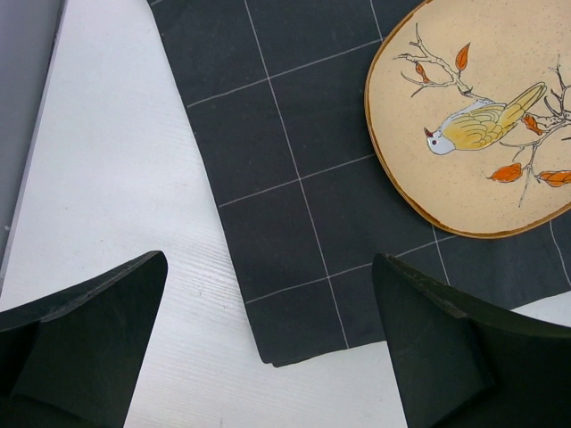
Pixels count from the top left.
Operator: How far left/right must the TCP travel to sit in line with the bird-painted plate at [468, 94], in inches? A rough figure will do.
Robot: 6 inches to the right
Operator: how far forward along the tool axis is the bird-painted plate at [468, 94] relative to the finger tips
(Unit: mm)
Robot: 175 millimetres
